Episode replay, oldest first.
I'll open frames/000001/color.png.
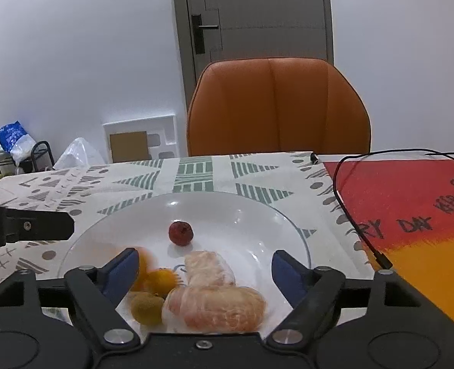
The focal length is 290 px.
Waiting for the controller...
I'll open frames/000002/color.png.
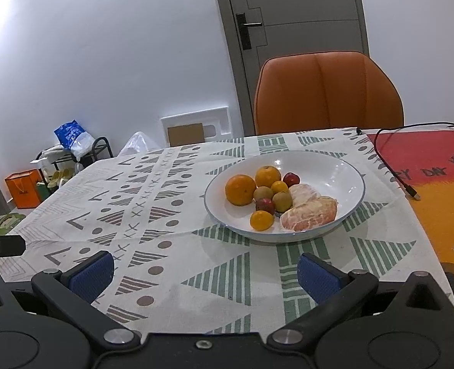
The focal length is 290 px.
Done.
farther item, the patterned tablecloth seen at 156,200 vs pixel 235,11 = pixel 235,11
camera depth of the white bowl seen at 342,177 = 366mm
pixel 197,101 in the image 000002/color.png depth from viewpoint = 1807mm
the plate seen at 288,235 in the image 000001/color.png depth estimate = 237mm
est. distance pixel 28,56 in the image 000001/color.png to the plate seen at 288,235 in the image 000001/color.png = 1994mm
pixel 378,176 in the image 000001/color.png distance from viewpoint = 403mm
